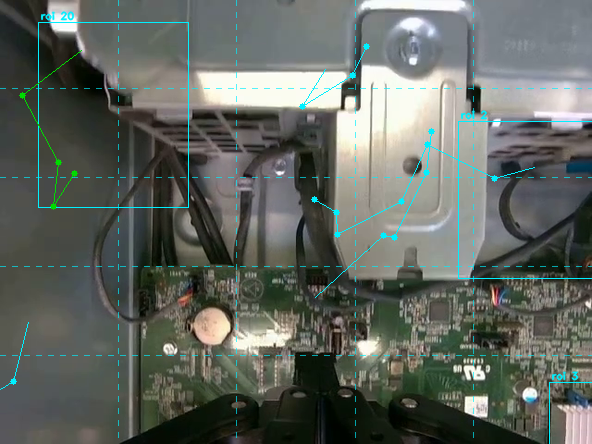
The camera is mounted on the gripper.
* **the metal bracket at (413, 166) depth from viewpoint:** 11.6 cm
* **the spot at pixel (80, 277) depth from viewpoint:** 14.6 cm
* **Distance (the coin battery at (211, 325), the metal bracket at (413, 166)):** 13.2 cm
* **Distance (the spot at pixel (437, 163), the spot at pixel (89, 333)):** 15.1 cm
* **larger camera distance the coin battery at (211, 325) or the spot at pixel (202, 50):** the coin battery at (211, 325)
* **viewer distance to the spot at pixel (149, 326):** 19.8 cm
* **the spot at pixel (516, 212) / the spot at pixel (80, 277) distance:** 22.6 cm
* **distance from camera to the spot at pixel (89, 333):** 15.2 cm
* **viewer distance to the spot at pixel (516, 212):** 21.1 cm
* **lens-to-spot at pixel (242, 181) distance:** 20.7 cm
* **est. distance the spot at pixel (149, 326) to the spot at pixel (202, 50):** 14.7 cm
